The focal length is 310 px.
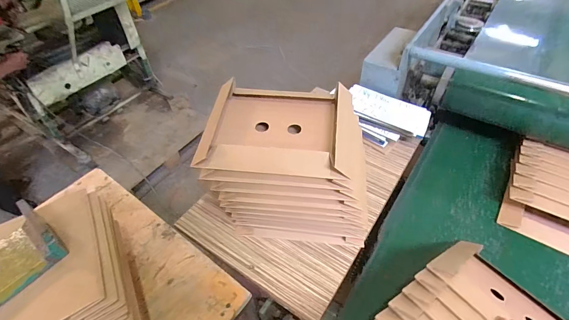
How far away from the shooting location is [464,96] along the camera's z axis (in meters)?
1.034

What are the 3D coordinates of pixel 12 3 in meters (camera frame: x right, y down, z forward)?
(-1.159, -0.668, 1.325)

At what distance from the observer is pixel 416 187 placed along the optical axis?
3.009 feet

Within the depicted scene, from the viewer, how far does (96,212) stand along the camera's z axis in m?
0.572

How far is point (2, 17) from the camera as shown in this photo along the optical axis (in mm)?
1300

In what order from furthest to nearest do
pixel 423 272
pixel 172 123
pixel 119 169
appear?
pixel 172 123 > pixel 119 169 > pixel 423 272

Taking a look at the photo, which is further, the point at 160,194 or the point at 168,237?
the point at 160,194

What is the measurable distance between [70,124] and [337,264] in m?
1.870

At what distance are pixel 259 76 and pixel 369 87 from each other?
59.52 inches

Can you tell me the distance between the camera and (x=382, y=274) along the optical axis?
0.705m

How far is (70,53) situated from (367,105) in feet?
5.290

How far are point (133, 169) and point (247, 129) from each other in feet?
4.509

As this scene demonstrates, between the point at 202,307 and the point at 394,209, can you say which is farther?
the point at 394,209

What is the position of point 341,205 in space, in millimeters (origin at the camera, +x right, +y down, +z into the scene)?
(119, 93, 644)

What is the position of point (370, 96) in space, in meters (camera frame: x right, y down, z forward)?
(0.281, -0.208, 1.016)

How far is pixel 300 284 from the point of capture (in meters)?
0.673

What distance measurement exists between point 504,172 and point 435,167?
0.672 feet

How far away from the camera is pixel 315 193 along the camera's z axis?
2.118 feet

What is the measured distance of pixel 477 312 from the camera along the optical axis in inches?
22.20

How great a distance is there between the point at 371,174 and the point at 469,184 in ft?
1.006

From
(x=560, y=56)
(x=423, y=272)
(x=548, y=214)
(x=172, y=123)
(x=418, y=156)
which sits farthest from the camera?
(x=172, y=123)

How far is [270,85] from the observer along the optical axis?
2.387m

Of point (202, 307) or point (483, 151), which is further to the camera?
point (483, 151)
